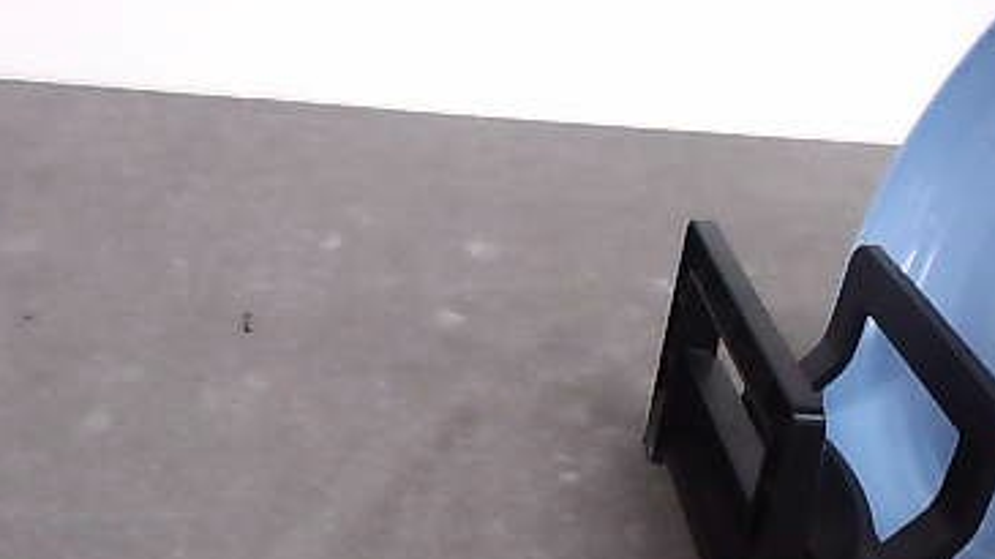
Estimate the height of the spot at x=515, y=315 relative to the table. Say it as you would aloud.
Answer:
zero centimetres
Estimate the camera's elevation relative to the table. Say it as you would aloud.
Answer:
twenty-one centimetres
